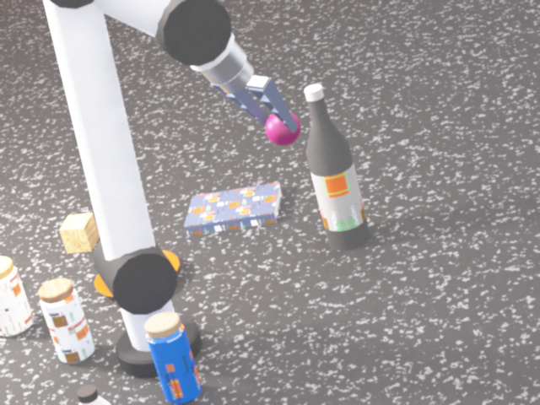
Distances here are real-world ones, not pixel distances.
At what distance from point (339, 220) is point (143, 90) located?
1.009 meters

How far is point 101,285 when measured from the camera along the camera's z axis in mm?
2953

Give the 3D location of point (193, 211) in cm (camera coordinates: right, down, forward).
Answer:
(-14.5, 1.7, 311.4)

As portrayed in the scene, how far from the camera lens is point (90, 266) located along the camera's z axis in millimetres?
3063

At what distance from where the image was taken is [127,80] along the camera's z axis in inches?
150.33

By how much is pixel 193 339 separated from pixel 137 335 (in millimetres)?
93

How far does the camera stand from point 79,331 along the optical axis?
9.010ft

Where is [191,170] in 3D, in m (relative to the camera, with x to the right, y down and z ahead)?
(-0.159, -0.064, 3.320)

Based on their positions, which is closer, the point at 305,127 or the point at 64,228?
the point at 64,228

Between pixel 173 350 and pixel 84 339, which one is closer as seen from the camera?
pixel 173 350

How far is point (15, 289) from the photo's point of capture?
9.413ft

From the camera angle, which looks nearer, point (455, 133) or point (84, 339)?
point (84, 339)

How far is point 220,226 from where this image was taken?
10.039 ft

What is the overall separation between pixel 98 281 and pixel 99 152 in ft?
1.624

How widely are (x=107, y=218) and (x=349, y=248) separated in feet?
1.670

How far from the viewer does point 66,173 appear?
344.8 centimetres

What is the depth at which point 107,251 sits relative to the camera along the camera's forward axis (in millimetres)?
2613
